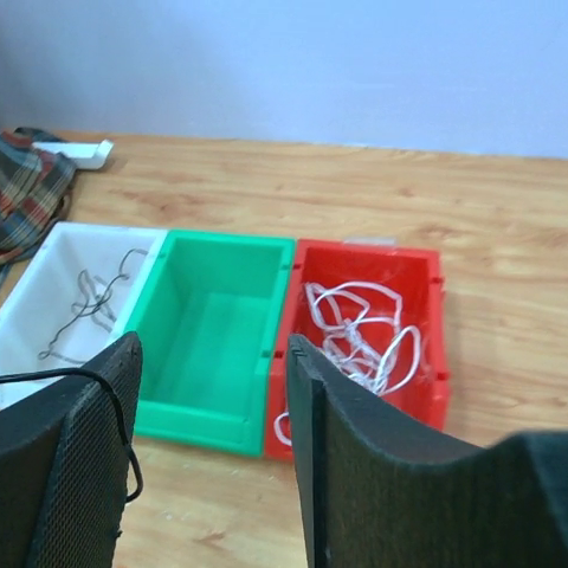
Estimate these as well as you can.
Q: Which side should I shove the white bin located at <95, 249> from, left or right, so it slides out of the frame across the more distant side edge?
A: left
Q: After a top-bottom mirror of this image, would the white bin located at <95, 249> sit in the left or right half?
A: left
